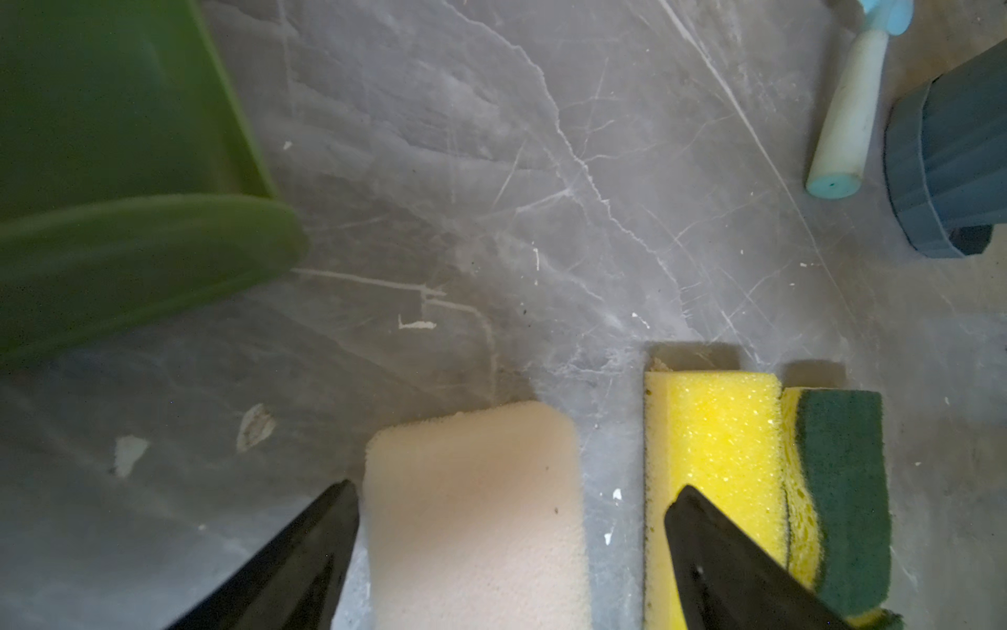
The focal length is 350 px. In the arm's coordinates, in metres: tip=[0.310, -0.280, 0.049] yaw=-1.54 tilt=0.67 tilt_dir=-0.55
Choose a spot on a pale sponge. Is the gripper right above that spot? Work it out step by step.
Pale sponge: pixel (473, 495)
Spot straight below the gripper: (483, 479)
Error right in the image ≈ -0.003 m
Error up in the image ≈ -0.004 m
Image right, in the arm's axes = (cos(yaw), sin(yaw)) = (cos(-1.54), sin(-1.54)) = (0.031, -1.000)
Image up, in the arm's axes = (-sin(yaw), cos(yaw)) = (1.000, 0.031)
Move = error right × image right + error up × image up = -0.003 × (0.031, -1.000) + (-0.004) × (1.000, 0.031) = (-0.004, 0.003) m
New position = tip + move = (0.310, -0.280) + (-0.004, 0.003) = (0.306, -0.277) m
Distance to move = √((-0.004)² + 0.003²) = 0.005 m
Lined up (within 0.02 m)? 0.005 < 0.02, so yes
